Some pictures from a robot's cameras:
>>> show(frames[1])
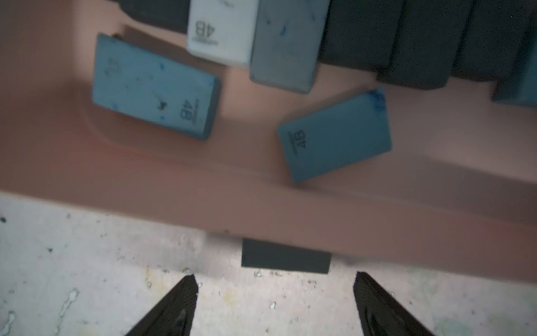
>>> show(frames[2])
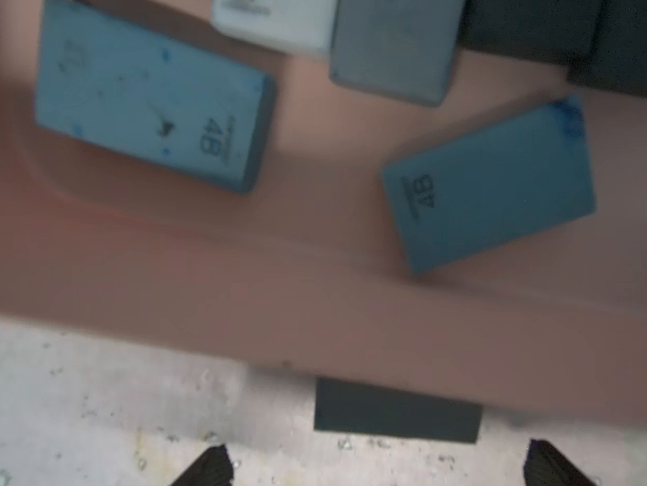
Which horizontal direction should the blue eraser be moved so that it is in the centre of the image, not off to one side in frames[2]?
right

